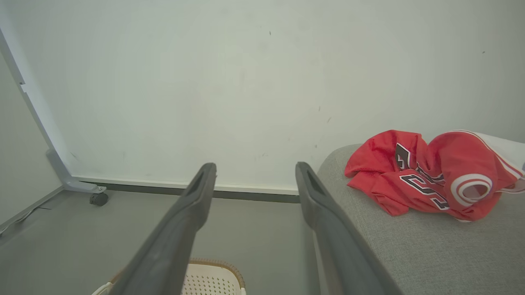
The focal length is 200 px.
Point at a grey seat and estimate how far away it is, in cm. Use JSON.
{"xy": [445, 256], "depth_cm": 22.0}
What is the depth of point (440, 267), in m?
0.213
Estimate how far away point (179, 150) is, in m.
0.754
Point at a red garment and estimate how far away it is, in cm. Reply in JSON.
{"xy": [447, 176], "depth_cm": 23.2}
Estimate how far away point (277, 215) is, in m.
0.758
